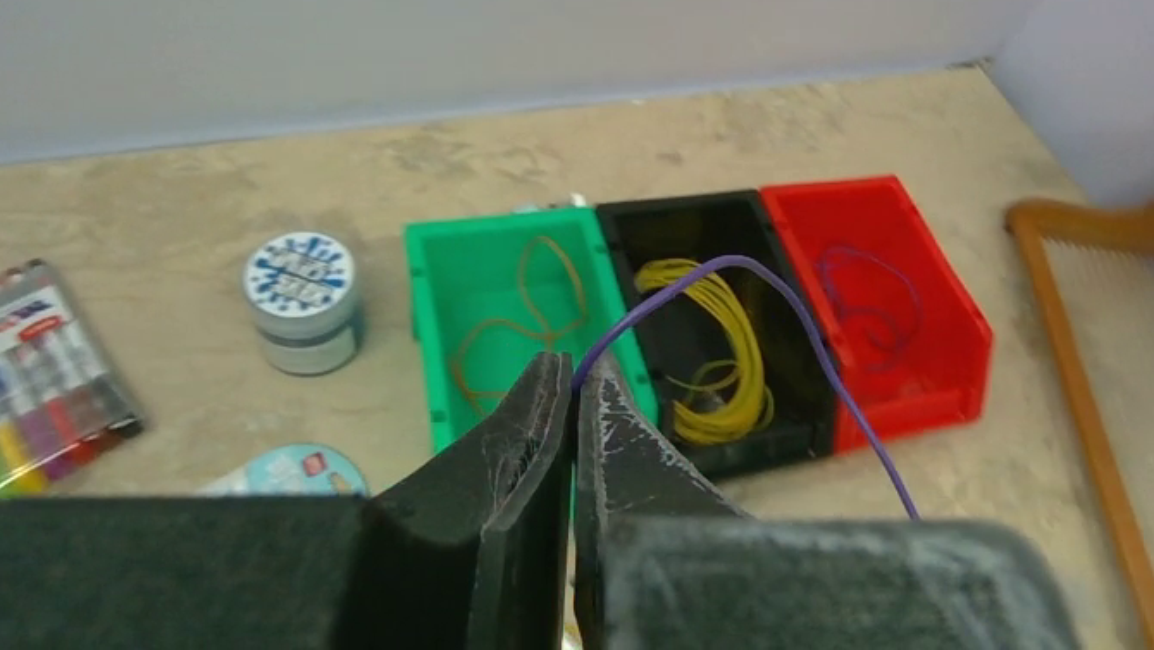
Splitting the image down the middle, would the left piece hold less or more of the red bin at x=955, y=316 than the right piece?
Less

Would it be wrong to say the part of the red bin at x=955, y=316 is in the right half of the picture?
No

